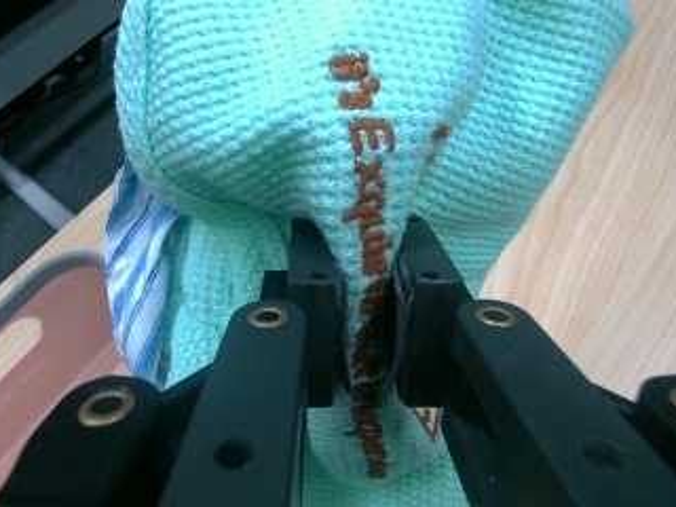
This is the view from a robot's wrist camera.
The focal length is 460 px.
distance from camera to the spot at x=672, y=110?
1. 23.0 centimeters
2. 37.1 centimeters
2.
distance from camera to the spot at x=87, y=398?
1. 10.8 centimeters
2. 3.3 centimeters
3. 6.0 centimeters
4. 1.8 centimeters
3.
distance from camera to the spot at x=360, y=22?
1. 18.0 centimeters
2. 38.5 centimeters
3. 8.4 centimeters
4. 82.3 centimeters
3.
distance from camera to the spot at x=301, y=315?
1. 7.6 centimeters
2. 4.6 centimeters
1.
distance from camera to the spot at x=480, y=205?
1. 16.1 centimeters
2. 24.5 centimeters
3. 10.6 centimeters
3.
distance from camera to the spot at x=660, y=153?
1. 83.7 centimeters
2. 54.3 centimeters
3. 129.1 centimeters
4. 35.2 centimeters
4.
